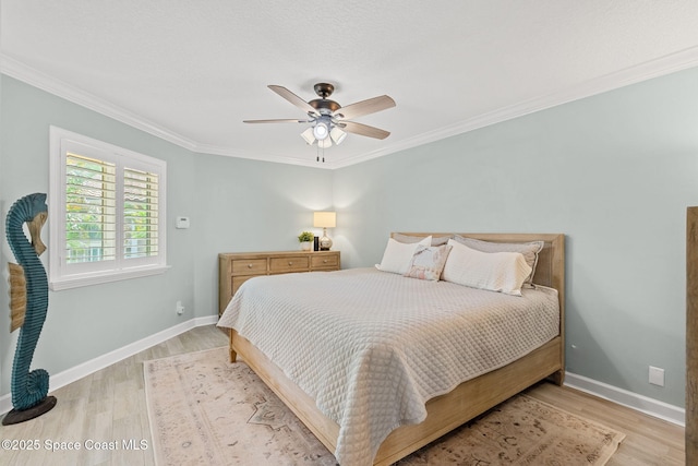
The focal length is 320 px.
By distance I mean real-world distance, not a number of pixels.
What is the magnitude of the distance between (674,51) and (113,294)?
4.69 meters

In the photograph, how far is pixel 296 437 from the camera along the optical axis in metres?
1.91

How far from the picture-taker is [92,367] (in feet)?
8.93

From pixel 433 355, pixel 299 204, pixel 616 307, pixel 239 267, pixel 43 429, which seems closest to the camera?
pixel 433 355

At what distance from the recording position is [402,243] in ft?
11.9

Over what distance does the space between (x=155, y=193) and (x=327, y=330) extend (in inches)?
114

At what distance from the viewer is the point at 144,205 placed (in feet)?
11.0

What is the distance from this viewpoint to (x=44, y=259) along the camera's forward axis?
2.36 m

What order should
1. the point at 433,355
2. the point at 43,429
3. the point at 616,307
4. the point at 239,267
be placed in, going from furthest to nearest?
the point at 239,267
the point at 616,307
the point at 43,429
the point at 433,355

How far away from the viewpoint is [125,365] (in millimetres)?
2895

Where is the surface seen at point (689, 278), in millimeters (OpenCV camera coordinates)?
(1262, 170, 1170)

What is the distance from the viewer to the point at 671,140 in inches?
82.7

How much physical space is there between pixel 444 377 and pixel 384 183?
3.09 meters

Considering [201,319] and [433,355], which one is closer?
[433,355]

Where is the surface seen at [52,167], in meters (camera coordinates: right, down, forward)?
(-2.25, -0.50, 2.40)

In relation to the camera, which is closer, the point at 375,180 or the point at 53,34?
the point at 53,34

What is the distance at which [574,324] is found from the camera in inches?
100

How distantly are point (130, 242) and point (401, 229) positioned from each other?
9.95 feet

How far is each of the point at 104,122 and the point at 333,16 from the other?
8.02ft

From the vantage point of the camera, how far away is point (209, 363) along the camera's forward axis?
294 centimetres

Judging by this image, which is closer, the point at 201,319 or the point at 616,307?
the point at 616,307

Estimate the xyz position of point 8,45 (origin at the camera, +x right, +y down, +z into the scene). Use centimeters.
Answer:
(-207, -114, 192)

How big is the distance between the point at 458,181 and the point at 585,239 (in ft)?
4.25
